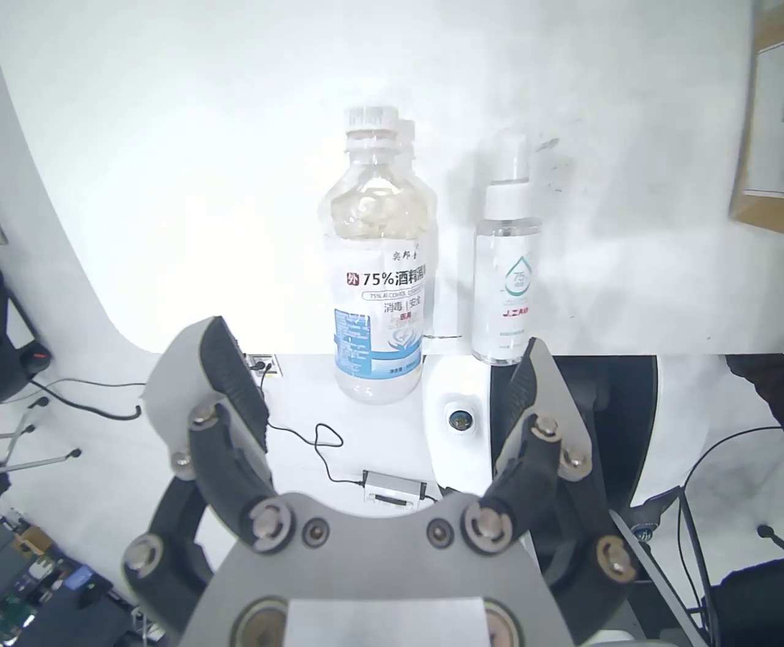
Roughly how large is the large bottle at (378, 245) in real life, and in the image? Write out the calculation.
Actual size ≈ 17.8 cm
Endpoints: (371, 105), (387, 403)
Size in pixels = sqrt((387 - 371)^2 + (403 - 105)^2) = 298 px
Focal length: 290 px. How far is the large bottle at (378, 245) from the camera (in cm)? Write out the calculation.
Distance = focal length * actual size / size in pixels = 290 * 17.8 / 298 = 17.3 cm
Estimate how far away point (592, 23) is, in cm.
13.8
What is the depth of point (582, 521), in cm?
6.9
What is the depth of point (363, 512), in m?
1.41
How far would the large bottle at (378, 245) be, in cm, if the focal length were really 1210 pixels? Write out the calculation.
Distance = focal length * actual size / size in pixels = 1210 * 17.8 / 298 = 72.3 cm
